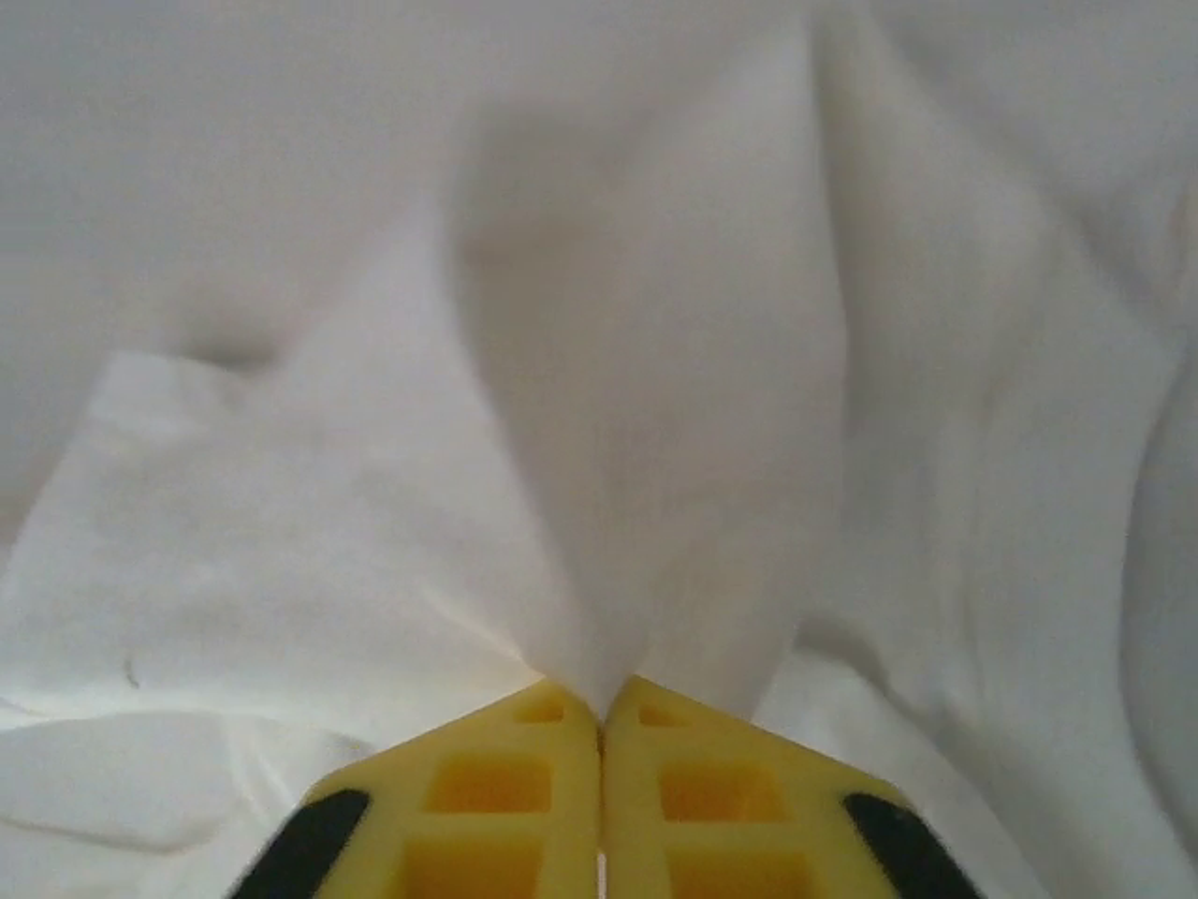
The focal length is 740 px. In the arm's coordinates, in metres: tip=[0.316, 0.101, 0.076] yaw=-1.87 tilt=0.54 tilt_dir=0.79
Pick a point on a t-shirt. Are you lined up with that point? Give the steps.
T-shirt: pixel (656, 471)
Spot straight below the gripper: (756, 553)
Gap right in the image ≈ -0.022 m
Gap up in the image ≈ 0.014 m
Image right, in the arm's axes = (cos(yaw), sin(yaw)) = (cos(-1.87), sin(-1.87)) = (-0.295, -0.956)
Image up, in the arm's axes = (-sin(yaw), cos(yaw)) = (0.956, -0.295)
Move = gap right × image right + gap up × image up = -0.022 × (-0.295, -0.956) + 0.014 × (0.956, -0.295) = (0.020, 0.017) m
Goal = tip + move = (0.316, 0.101) + (0.020, 0.017) = (0.336, 0.118) m
Distance to move = √(0.020² + 0.017²) = 0.026 m
Lined up (within 0.02 m)? 0.026 ≥ 0.02, so no
